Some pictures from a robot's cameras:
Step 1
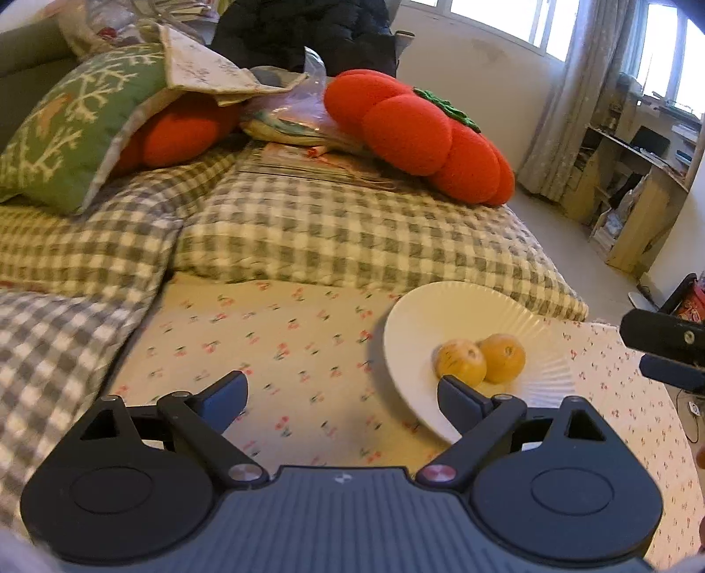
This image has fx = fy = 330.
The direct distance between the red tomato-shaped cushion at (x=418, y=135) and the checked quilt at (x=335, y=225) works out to 17.9 cm.
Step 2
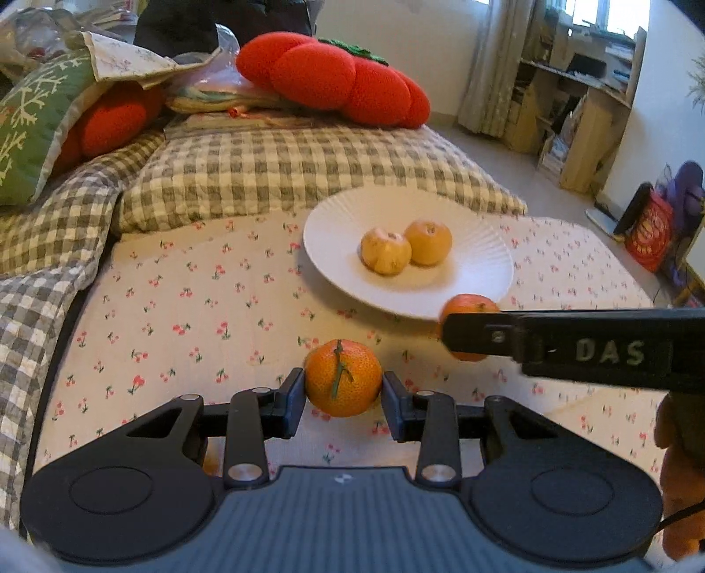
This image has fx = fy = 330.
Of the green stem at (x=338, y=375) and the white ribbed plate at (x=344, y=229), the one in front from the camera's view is the green stem.
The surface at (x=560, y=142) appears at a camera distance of 149.2 cm.
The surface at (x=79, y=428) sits 19.0 cm from the camera.
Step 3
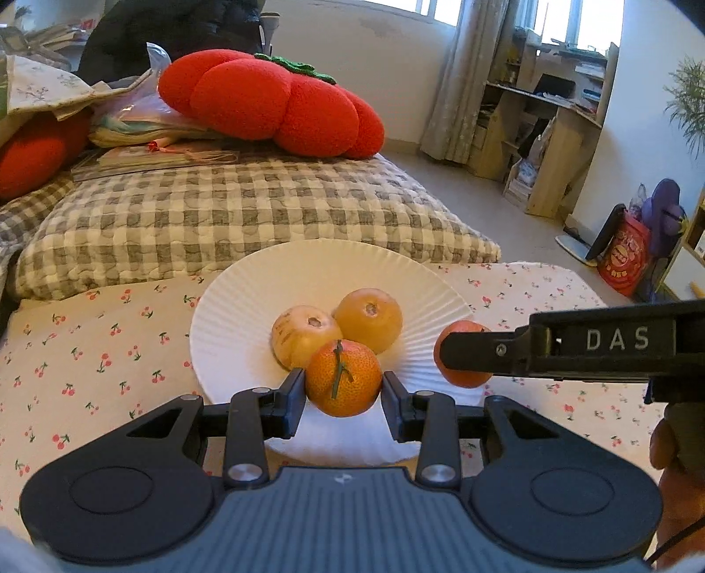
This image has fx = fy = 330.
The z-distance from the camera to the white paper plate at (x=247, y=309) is 24.5 cm.
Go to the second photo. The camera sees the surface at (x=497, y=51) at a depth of 154.7 cm.
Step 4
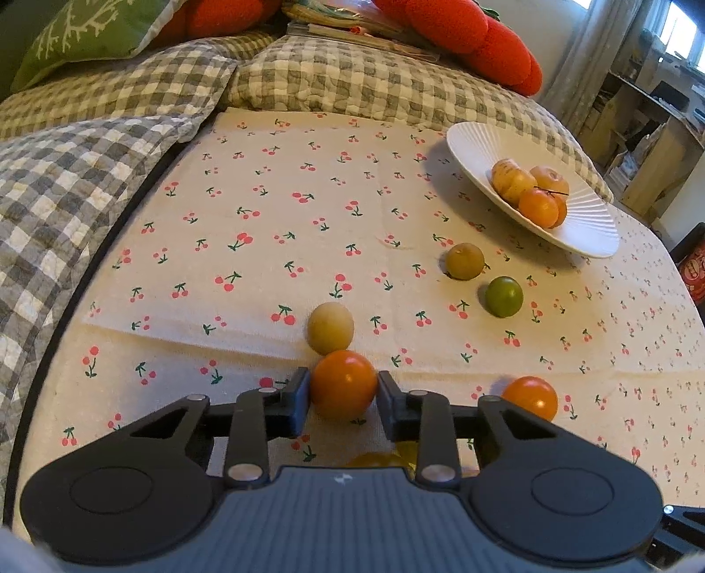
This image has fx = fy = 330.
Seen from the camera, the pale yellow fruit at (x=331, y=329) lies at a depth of 16.9 cm.
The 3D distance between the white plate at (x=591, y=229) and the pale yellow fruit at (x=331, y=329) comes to 30.2 cm.
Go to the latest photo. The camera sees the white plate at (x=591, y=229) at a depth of 26.8 cm.
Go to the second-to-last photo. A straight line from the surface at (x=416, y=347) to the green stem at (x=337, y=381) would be 13.5 cm long.
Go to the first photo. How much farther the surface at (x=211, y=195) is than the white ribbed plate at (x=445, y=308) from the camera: 6.0 cm.
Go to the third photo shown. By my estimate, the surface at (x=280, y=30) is 152.0 cm from the camera.
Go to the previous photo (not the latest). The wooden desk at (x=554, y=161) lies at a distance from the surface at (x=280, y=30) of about 184.6 cm.
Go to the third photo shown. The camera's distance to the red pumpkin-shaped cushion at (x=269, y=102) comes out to 33.7 cm.
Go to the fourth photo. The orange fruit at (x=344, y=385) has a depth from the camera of 13.5 cm.
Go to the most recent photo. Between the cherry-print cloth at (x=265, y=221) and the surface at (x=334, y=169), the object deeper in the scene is the surface at (x=334, y=169).
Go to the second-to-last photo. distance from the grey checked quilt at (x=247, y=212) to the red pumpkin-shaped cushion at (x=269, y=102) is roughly 15.4 cm
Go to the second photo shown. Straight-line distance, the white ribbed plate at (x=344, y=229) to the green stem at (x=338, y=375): 23.4 cm.
